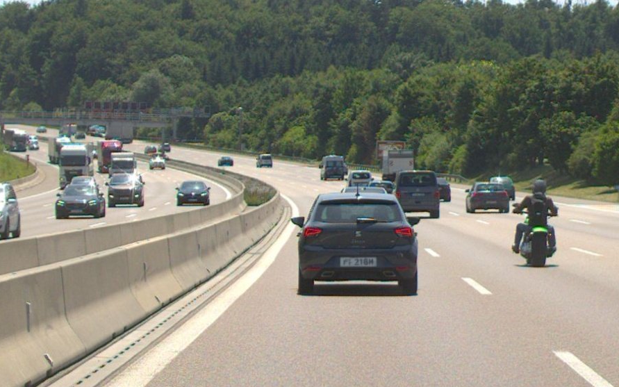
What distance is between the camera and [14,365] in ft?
55.7

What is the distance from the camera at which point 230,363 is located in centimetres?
2172

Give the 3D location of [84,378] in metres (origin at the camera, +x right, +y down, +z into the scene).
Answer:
(-1.85, 1.51, 19.62)

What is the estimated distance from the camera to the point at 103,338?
21.8m

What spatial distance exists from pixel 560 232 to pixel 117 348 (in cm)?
2275

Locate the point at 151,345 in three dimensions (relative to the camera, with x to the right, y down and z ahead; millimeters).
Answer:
(-1605, 1541, 24282)

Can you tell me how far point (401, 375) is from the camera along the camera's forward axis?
66.3 ft

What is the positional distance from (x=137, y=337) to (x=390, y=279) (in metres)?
8.20

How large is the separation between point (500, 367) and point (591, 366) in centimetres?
91

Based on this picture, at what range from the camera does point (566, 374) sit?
66.2ft

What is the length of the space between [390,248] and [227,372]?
11.4 metres

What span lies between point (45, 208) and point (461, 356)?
162 feet

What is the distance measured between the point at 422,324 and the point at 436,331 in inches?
66.9

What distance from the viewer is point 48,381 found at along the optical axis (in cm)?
1789

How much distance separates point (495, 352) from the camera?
23.3m

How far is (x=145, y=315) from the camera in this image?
25771mm

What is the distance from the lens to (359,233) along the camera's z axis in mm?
31968

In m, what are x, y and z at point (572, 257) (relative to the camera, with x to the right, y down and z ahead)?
(4.81, 1.17, 43.40)
